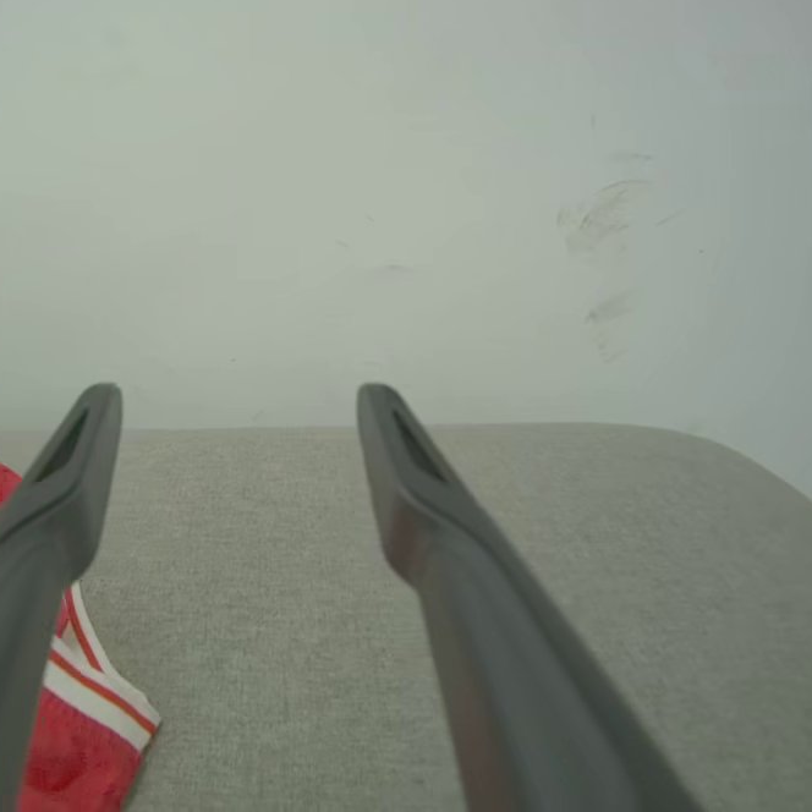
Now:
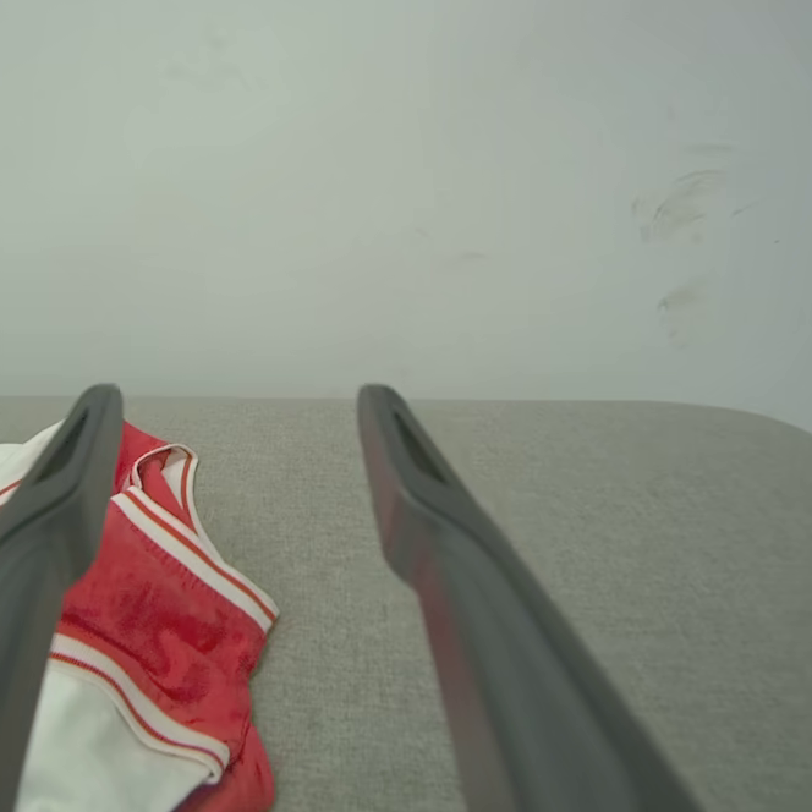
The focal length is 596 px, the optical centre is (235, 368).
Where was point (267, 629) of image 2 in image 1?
[142, 746]
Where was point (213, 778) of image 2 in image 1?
out of view
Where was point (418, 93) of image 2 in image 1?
[336, 97]
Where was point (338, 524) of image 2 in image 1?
[240, 592]
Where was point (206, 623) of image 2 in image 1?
[57, 756]
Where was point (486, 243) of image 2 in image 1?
[411, 256]
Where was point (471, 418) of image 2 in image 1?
hidden
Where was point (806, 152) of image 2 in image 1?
[728, 160]
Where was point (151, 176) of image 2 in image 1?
[52, 185]
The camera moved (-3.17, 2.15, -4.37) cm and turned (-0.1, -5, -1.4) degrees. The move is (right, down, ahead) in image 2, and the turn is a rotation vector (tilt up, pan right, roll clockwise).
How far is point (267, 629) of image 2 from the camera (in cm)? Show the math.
Match in image 1: (142, 746)
Lens distortion: small
Without the rotation = (142, 746) rotated by (0.1, 5, 1.4) degrees = (186, 739)
Disparity in y = 739 - 629 = 110 px
Pixels from centre = 739 - 368 = 371 px
Depth = (focal length · move down - pixels from centre · move ahead) / disparity = (596 · 2.15 - 371 · (-4.37)) / 110 = (1281.4 - (-1621.27)) / 110 = 2902.67 / 110 = 26.4 cm
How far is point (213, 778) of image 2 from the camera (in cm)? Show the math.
Match in image 1: out of view, so can't triangulate
Estimated depth ≈ 18.6 cm
